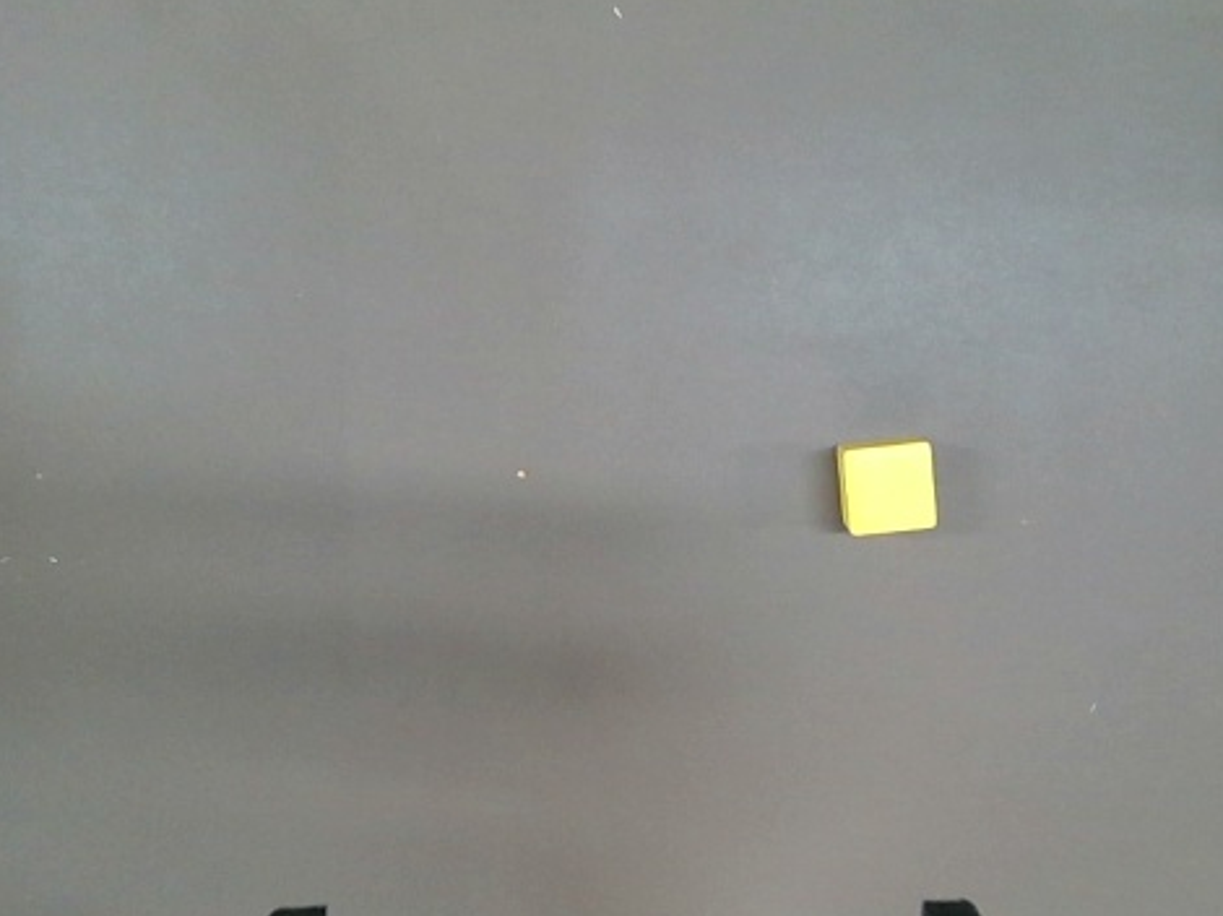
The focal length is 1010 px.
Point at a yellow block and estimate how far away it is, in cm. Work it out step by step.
Pixel: (886, 480)
Endpoints: (842, 490), (933, 484)
Size in pixels = sqrt((933 - 842)^2 + (490 - 484)^2) = 91 px
Actual size ≈ 5.1 cm
Depth = focal length * actual size / size in pixels = 1010 * 5.1 / 91 = 56.6 cm
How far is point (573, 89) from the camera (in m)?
0.586
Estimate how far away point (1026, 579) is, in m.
0.629
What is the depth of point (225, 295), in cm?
61.8
